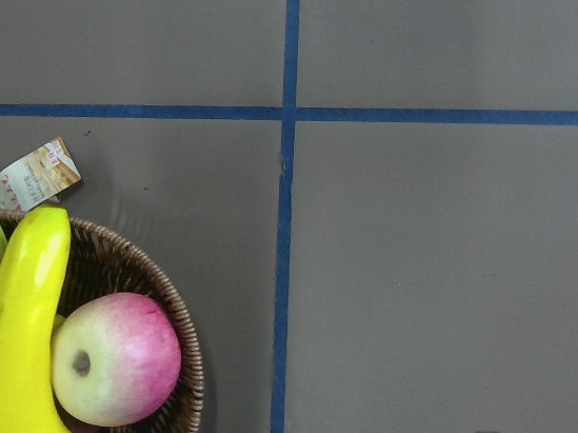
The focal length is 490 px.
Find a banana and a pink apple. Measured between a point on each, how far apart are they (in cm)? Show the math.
Banana: at (13, 393), depth ~ 27.4 cm
Pink apple: at (116, 348), depth ~ 28.8 cm
Offset across the image ~ 5.8 cm
Depth offset = 28.8 - 27.4 = 1.4 cm
Total distance = sqrt(offset across the image**2 + depth offset**2) = sqrt(5.8**2 + 1.4**2) = 6.0 cm
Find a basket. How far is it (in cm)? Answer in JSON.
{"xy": [106, 264], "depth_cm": 36.4}
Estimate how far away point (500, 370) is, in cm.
34.2
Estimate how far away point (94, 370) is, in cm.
28.7
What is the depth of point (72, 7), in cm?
38.9
